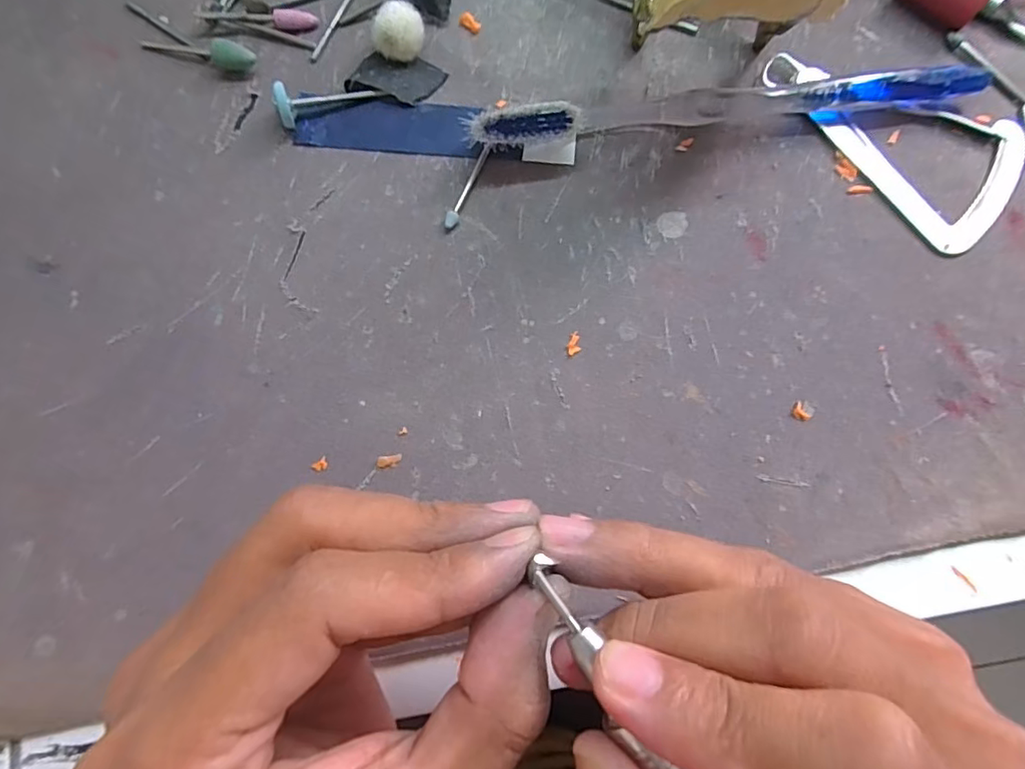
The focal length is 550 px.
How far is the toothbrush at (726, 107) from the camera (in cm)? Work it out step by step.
Edges: (466, 130), (990, 78)
Physical size parallel to the image plane ≈ 19.0 cm
Size in the image = √((990 − 466)² + (130 − 78)²) = 527 px
Distance from the camera = focal length × physical size ÷ size in the image = 550 × 19.0 ÷ 527 = 19.8 cm
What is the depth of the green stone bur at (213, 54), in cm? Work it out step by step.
Edges: (141, 41), (249, 72)
Physical size parallel to the image plane ≈ 4.1 cm
Size in the image = √((249 − 141)² + (72 − 41)²) = 112 px
Distance from the camera = focal length × physical size ÷ size in the image = 550 × 4.1 ÷ 112 = 20.1 cm
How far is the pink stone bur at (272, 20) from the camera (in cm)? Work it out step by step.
Edges: (202, 19), (319, 19)
Physical size parallel to the image plane ≈ 4.5 cm
Size in the image = 319 − 202 = 117 px
Distance from the camera = focal length × physical size ÷ size in the image = 550 × 4.5 ÷ 117 = 21.2 cm
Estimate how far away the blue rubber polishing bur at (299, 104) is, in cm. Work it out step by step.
Edges: (272, 84), (385, 96)
Physical size parallel to the image plane ≈ 4.2 cm
Size in the image = √((385 − 272)² + (96 − 84)²) = 114 px
Distance from the camera = focal length × physical size ÷ size in the image = 550 × 4.2 ÷ 114 = 20.3 cm
